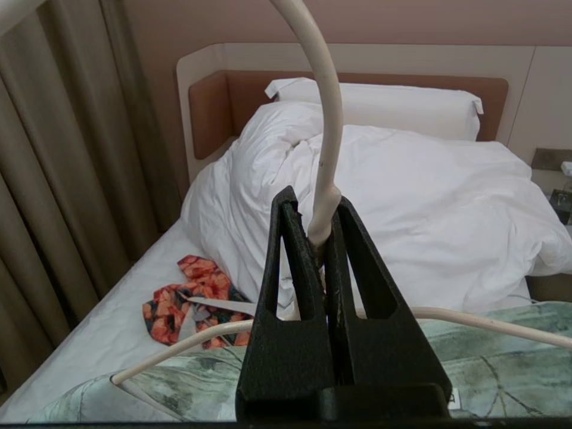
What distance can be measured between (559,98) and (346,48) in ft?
2.595

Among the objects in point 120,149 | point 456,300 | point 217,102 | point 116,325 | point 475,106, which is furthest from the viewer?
point 120,149

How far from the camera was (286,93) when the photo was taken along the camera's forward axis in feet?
4.597

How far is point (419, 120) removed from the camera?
4.081ft

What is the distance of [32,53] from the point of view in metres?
1.466

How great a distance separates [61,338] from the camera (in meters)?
1.595

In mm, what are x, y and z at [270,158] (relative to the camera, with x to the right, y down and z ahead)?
(-42, -147, 1008)

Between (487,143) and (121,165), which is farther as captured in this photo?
(121,165)

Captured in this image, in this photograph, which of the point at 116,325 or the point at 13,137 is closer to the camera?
the point at 116,325

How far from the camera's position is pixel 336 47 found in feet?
4.882

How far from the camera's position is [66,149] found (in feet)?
5.345

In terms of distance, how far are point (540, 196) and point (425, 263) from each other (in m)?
0.462

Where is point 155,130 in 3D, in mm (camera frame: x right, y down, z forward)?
(-674, -431, 1971)

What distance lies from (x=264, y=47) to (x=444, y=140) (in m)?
0.882

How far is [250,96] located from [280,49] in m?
0.225

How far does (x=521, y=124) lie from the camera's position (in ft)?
4.692

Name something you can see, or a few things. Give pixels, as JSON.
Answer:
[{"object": "hanger", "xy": [328, 148]}]

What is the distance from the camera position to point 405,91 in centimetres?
129.2
